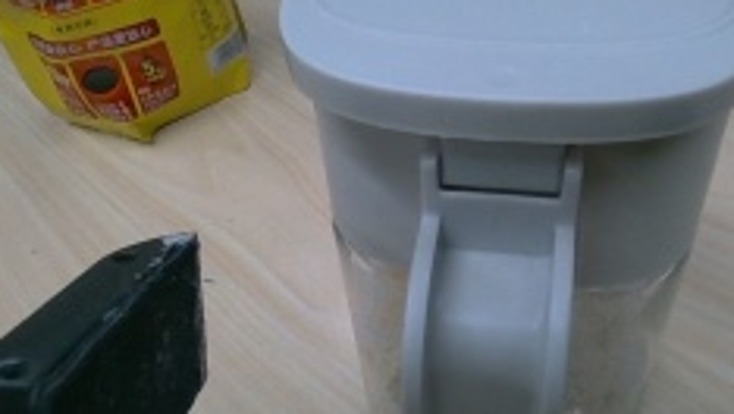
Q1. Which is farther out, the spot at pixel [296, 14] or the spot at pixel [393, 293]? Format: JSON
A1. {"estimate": "spot at pixel [393, 293]"}

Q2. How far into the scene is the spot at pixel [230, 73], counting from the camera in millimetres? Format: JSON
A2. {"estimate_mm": 290}

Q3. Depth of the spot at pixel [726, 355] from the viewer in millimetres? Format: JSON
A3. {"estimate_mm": 179}

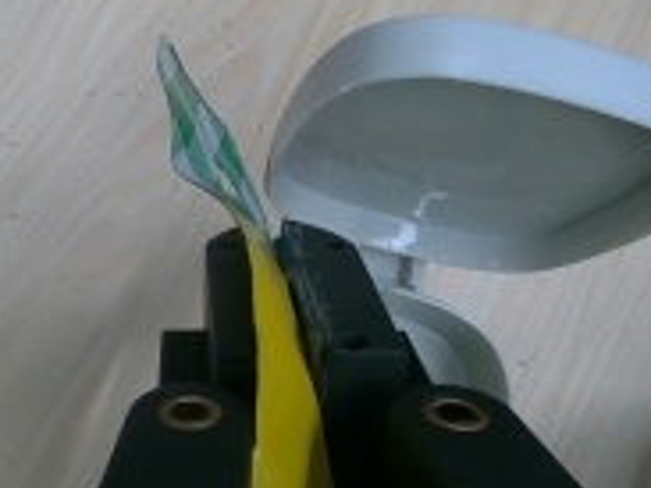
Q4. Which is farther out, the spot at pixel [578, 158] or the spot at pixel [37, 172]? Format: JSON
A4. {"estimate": "spot at pixel [37, 172]"}

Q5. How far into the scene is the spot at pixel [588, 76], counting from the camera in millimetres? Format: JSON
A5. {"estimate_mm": 125}

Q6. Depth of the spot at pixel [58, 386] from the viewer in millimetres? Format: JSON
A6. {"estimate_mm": 257}

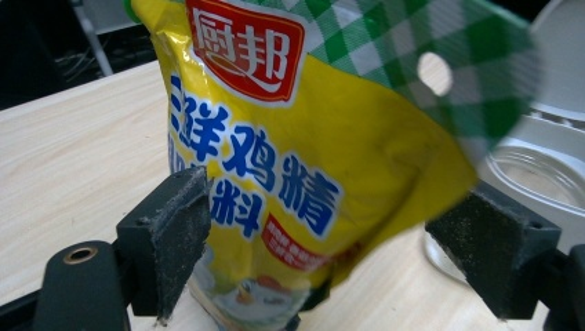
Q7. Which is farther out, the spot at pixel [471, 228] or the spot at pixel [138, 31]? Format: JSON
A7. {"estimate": "spot at pixel [138, 31]"}

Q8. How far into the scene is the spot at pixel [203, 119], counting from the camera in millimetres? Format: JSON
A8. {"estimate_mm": 92}

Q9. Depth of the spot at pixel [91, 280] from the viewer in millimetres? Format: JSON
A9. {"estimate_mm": 55}

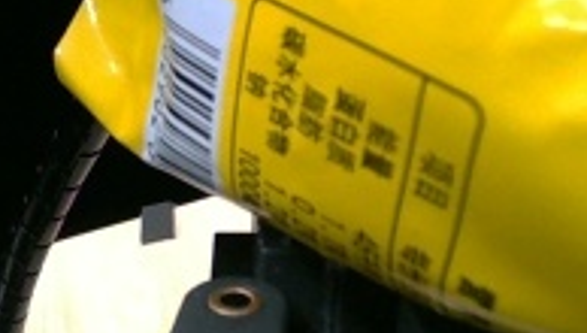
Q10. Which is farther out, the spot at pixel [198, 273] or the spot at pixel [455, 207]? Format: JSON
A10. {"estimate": "spot at pixel [198, 273]"}

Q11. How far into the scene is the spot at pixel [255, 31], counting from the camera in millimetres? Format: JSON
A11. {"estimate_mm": 67}

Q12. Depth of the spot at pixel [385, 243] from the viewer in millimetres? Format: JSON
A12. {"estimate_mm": 67}

